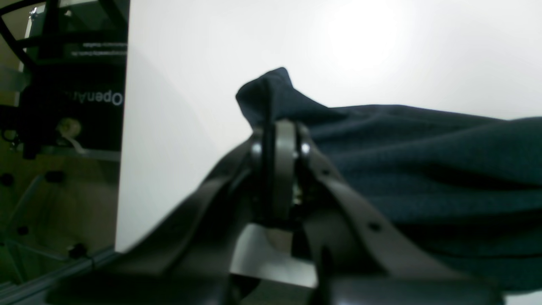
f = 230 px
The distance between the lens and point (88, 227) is 109.0cm.
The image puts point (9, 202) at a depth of 121.9cm.
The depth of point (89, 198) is 109.5cm.
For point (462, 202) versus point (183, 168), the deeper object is point (183, 168).
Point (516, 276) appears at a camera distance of 15.1cm.
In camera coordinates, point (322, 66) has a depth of 18.9cm.
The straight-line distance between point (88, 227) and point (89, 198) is 14.0cm.
